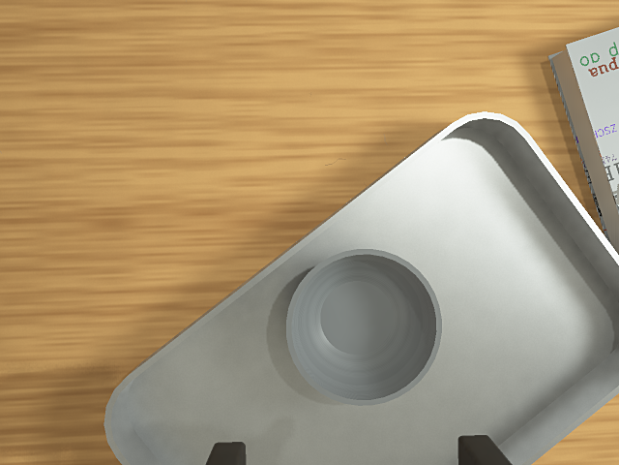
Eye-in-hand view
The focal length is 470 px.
range to the surface at (275, 354) = 11.1 in
range to the tray at (492, 294) = 11.4 in
range to the surface at (112, 66) = 10.9 in
range to the surface at (176, 3) = 11.0 in
